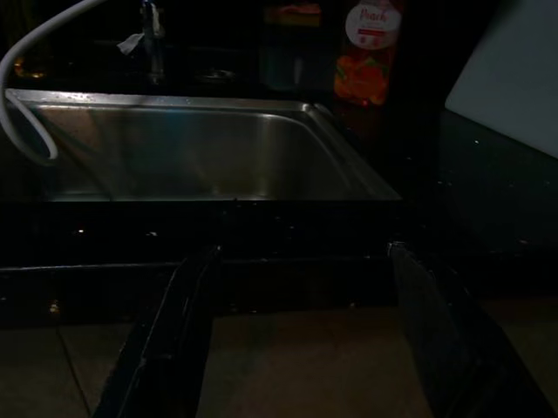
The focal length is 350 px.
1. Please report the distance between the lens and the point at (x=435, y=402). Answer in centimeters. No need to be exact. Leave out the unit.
8
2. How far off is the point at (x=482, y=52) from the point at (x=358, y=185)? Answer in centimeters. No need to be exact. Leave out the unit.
38
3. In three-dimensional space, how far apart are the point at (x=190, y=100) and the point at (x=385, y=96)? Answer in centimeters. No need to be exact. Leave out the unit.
34
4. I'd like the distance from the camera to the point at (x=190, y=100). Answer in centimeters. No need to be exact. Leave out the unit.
63
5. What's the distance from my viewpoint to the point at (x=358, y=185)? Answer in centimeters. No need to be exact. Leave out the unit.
38
